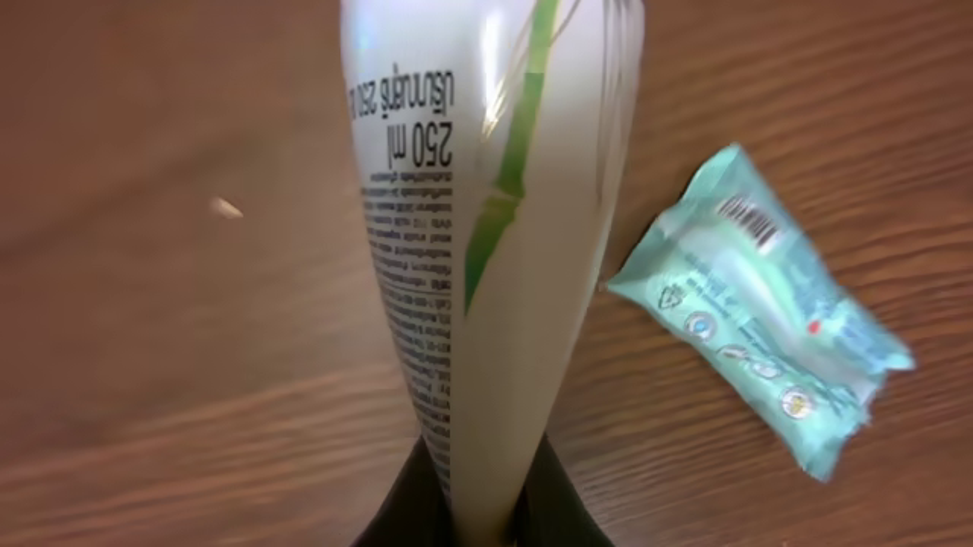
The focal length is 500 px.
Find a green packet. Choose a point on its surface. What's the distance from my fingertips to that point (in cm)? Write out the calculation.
Where the fingertips would meet: at (480, 452), depth ≈ 9.5 cm
Green packet: at (724, 274), depth ≈ 19.7 cm
Forward = object depth − fingertip depth = 19.7 − 9.5 = 10.2 cm
Right of the fingertips ≈ 9.7 cm
Down from the fingertips ≈ -3.4 cm
Straight-line distance = √(forward² + right² + down²) = √(10.2² + 9.7² + (-3.4)²) = 14.5 cm
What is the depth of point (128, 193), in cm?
22.4
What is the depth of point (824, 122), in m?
0.227
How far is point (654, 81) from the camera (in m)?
0.224
